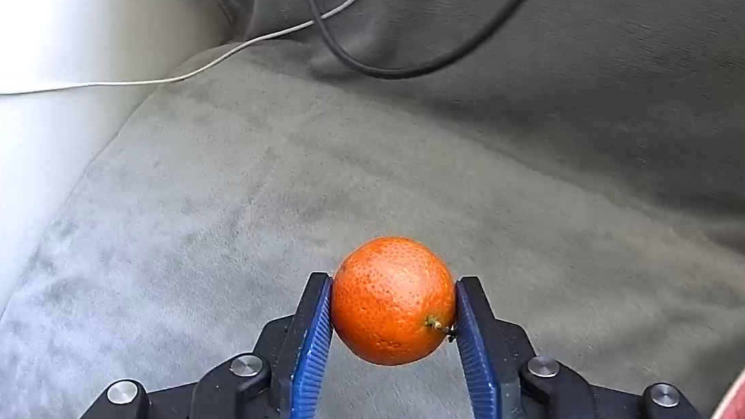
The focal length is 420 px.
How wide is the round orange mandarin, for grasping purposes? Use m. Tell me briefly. About 0.034 m.
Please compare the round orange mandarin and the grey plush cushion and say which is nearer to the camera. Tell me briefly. The nearer one is the round orange mandarin.
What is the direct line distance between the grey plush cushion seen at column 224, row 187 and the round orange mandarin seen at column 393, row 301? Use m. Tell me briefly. Straight line: 0.169 m.
